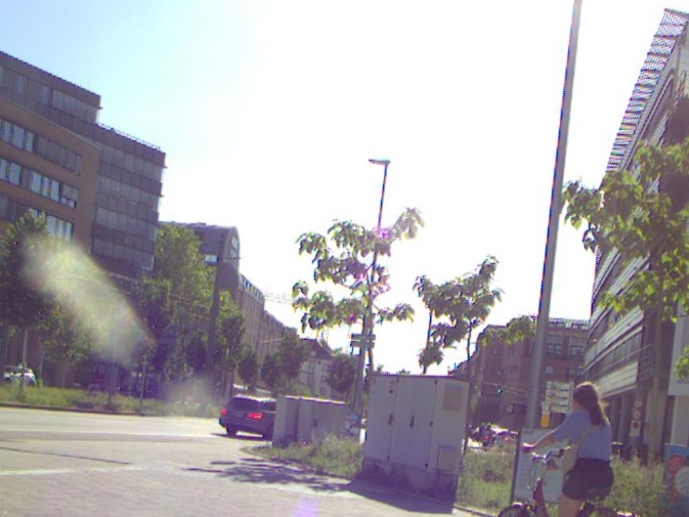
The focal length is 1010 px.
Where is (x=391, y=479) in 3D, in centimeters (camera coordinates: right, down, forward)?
(82, 364, 1710)

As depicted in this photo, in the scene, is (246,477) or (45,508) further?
(246,477)

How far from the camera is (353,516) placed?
12147 millimetres

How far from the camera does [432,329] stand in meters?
31.7

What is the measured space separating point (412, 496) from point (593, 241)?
461cm

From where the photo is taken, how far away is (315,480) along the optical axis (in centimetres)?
1671

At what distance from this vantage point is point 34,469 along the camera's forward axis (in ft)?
45.7

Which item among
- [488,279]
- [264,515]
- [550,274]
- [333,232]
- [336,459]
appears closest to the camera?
[264,515]

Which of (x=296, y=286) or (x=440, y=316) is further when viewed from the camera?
(x=440, y=316)

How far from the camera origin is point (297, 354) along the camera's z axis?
225 ft

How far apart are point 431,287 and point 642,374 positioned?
24401 mm

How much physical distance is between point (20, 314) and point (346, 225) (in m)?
16.7

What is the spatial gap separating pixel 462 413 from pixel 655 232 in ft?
13.2

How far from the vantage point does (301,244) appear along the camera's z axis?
79.1 ft

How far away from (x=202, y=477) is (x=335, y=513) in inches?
145

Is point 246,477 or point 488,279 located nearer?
point 246,477

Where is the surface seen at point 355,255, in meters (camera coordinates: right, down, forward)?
(0.26, -0.04, 24.06)

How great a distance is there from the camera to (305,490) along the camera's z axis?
14783 millimetres

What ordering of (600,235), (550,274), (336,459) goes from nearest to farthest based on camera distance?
(550,274) < (600,235) < (336,459)

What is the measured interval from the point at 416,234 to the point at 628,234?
1008cm

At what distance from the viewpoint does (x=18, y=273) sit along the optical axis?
3501 centimetres

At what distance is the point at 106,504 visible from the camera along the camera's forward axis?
35.6 ft

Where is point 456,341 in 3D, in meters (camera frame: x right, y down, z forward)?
(3.41, 2.47, 31.16)
